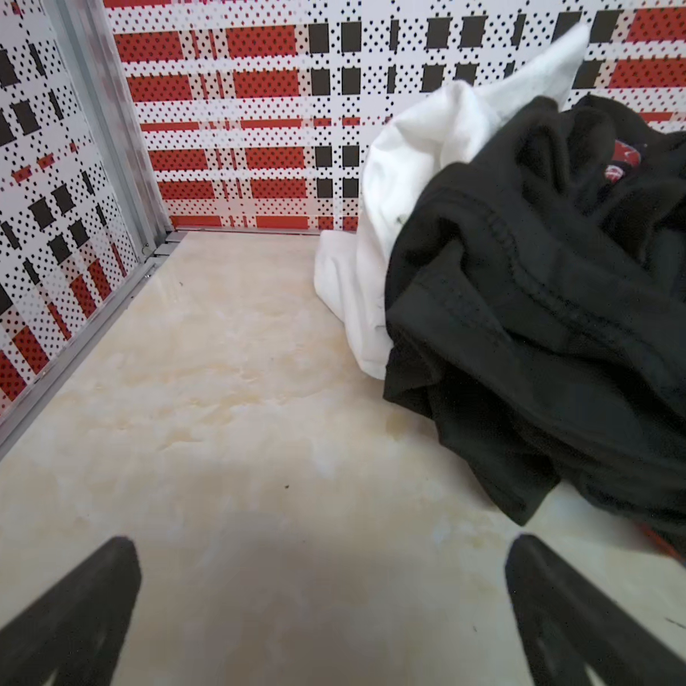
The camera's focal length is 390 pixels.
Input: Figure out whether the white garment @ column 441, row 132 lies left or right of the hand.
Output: Right.
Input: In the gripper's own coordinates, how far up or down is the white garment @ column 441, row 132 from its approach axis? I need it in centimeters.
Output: Move 8.8 centimeters up.
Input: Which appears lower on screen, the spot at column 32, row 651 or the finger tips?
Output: The spot at column 32, row 651 is lower in the image.
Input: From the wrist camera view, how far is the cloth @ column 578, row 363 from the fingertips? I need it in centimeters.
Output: Approximately 9.4 centimeters.
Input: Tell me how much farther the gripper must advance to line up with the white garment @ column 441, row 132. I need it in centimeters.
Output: Around 14.8 centimeters to go.
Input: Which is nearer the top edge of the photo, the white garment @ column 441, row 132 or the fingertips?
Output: The white garment @ column 441, row 132 is closer to the top edge than the fingertips.
